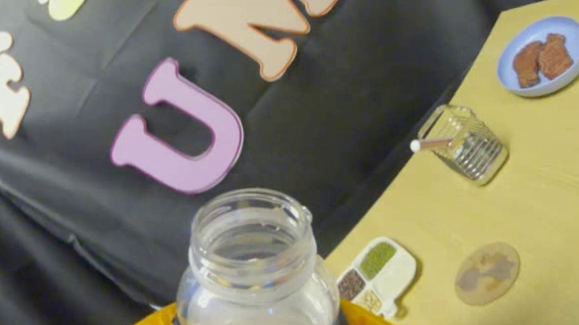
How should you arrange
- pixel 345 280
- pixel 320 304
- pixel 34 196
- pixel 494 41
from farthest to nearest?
1. pixel 34 196
2. pixel 494 41
3. pixel 345 280
4. pixel 320 304

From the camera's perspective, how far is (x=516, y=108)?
0.411 meters

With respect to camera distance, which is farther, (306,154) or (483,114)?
(306,154)

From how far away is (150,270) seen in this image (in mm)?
739

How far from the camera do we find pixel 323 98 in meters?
0.703

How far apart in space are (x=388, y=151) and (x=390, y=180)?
7.9 cm

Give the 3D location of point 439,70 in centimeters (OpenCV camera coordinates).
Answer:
(36.1, -25.4, 69.6)

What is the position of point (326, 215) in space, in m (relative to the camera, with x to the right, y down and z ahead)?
(0.086, 0.140, 0.741)

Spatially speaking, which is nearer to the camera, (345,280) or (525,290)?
(525,290)

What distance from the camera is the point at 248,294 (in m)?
0.094

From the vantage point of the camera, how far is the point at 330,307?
108 millimetres

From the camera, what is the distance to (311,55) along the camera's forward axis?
2.260 feet

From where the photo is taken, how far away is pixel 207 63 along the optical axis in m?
0.688

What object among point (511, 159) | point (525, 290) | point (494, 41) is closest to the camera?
point (525, 290)

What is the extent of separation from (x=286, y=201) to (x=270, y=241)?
16 millimetres

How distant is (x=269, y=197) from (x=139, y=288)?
794 mm

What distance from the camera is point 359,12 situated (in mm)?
676

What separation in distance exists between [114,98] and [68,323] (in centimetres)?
62.0

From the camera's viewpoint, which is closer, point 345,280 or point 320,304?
point 320,304

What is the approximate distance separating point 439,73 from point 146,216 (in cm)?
81.3

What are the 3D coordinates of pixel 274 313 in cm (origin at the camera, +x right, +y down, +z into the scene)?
(-0.4, 5.8, 9.8)

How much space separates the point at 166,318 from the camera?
115mm

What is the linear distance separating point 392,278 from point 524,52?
1.633 feet
